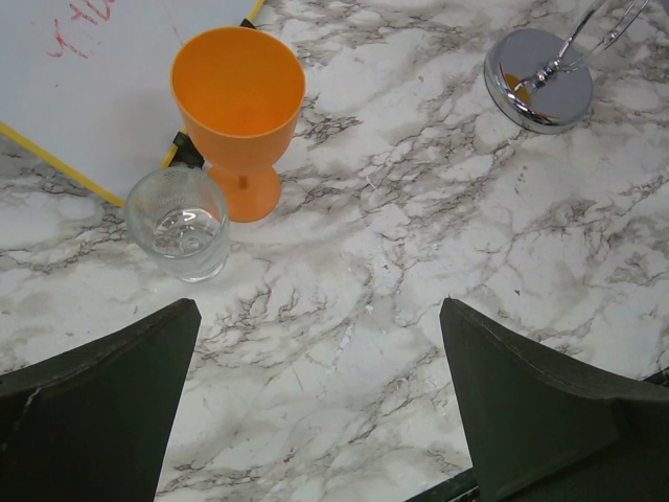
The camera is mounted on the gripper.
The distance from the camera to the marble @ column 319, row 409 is 37.7 centimeters.
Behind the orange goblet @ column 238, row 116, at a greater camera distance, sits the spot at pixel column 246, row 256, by 6.8 centimeters.
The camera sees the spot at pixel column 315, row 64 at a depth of 47.2 centimeters.
